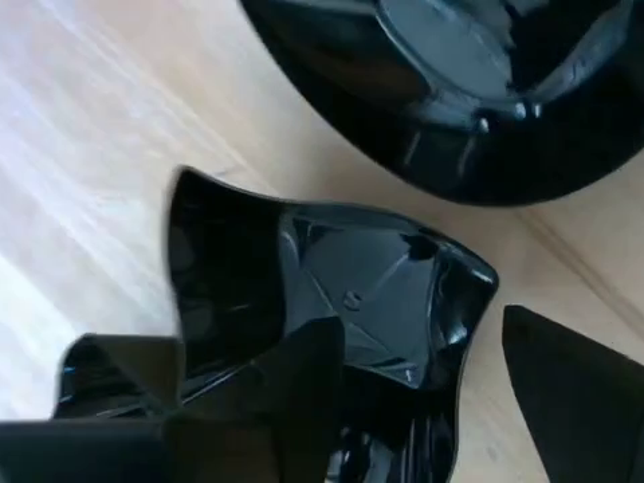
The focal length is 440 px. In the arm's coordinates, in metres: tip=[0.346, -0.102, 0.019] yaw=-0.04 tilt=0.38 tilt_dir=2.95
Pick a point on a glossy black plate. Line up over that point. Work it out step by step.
Glossy black plate: at (348, 302)
Spot straight below the gripper: (439, 292)
Offset right in the image ~ -0.027 m
Offset up in the image ~ -0.005 m
Image right, in the arm's axes = (cos(yaw), sin(yaw)) = (cos(-0.04), sin(-0.04)) = (0.999, -0.040)
Image up, in the arm's axes = (-sin(yaw), cos(yaw)) = (0.040, 0.999)
Move = offset right * image right + offset up * image up = -0.027 * (0.999, -0.040) + (-0.005) * (0.040, 0.999) = (-0.027, -0.004) m
Goal = tip + move = (0.346, -0.102) + (-0.027, -0.004) = (0.319, -0.106) m
Length of the move = sqrt((-0.027)**2 + (-0.004)**2) = 0.027 m
Already lined up (within 0.02 m)? 0.027 >= 0.02, so no
